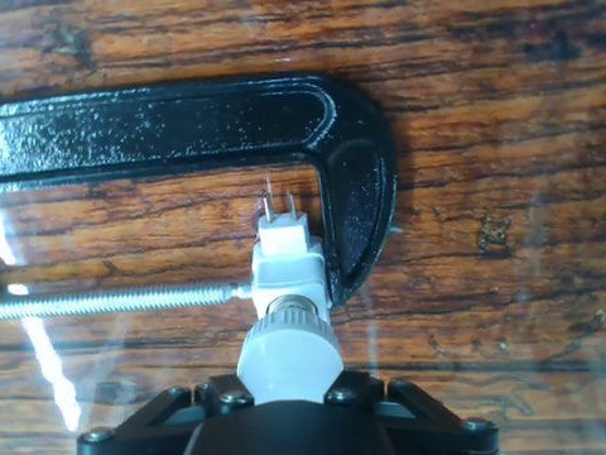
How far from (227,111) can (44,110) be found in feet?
0.300

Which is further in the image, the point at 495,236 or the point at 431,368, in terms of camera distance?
the point at 431,368

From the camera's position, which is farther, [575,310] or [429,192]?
[575,310]

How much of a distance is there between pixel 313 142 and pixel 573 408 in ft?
0.952

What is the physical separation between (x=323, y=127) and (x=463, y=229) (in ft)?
0.359

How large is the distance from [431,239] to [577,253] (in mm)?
88

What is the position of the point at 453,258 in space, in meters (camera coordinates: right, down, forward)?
(0.091, 0.019, 0.346)

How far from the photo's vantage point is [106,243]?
1.128 feet

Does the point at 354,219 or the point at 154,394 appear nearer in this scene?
the point at 354,219

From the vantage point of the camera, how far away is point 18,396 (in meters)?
0.422

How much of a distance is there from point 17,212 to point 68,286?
0.057 metres

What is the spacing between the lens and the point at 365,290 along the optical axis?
36.1cm

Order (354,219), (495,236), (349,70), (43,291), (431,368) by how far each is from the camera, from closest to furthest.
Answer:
(349,70) → (354,219) → (495,236) → (43,291) → (431,368)

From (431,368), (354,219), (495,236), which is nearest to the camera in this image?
(354,219)

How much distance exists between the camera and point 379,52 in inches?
10.95

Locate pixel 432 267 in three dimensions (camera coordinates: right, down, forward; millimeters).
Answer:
(79, 24, 351)

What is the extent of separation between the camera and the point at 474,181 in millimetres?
316

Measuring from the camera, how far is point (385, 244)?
1.120 feet

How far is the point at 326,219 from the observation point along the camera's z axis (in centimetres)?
30.8

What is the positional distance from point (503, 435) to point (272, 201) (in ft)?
0.873

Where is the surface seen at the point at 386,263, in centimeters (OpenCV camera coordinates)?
(5.1, 2.2, 34.9)

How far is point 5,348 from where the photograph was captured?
1.293 ft

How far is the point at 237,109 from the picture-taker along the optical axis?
28.3cm
